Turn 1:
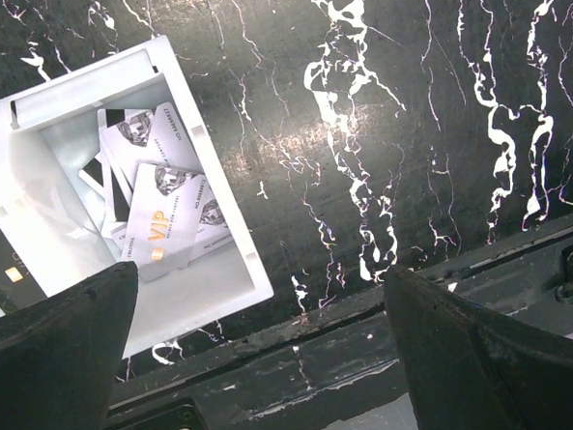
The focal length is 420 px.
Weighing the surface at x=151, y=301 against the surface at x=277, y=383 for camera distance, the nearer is the surface at x=151, y=301.
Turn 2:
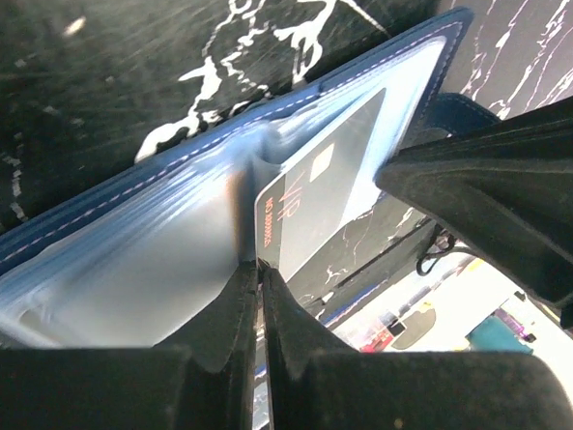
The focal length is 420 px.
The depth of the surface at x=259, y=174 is 0.112 m.
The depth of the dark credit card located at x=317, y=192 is 0.141 m.
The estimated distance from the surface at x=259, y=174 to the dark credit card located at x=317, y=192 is 0.034 m.
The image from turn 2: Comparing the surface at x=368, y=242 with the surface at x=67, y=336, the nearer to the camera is the surface at x=67, y=336.
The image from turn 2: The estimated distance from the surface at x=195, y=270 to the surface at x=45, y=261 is 0.047 m.
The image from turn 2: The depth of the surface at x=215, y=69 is 0.087 m.
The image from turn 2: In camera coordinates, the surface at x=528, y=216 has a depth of 0.146 m.
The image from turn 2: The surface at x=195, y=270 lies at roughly 0.125 m from the camera.
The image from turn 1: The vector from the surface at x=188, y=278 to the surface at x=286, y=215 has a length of 0.097 m.
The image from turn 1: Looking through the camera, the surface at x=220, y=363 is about 0.398 m away.
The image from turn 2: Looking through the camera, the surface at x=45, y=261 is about 0.085 m away.
